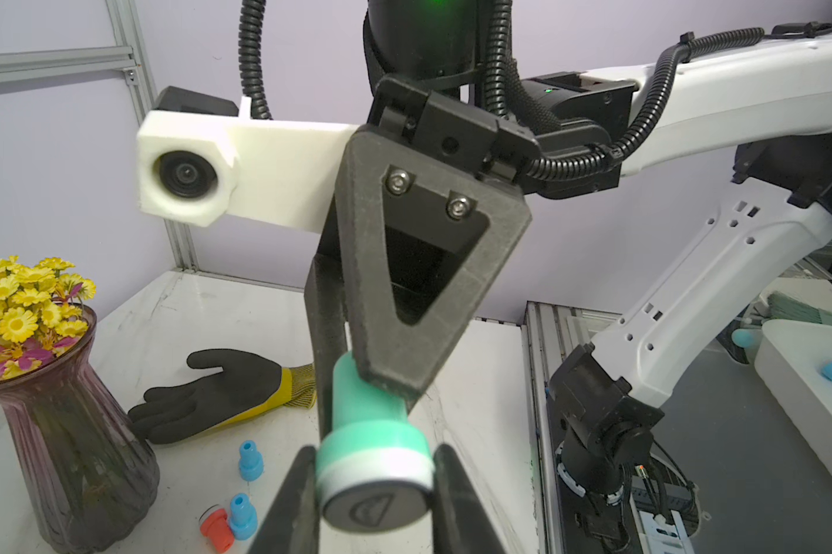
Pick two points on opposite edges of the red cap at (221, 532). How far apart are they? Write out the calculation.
True size: about 3.9 cm
Edge pixels: (205, 512), (231, 545)
Size in pixels = sqrt((231 - 205)^2 + (545 - 512)^2) = 42 px
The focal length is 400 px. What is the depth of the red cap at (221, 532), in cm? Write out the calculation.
Depth = focal length * true size / size in pixels = 400 * 3.9 / 42 = 37.1 cm
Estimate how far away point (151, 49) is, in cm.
70.4
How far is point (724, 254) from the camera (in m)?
0.31
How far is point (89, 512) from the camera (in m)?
0.37
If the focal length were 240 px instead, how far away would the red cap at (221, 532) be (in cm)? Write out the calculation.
Depth = focal length * true size / size in pixels = 240 * 3.9 / 42 = 22.3 cm
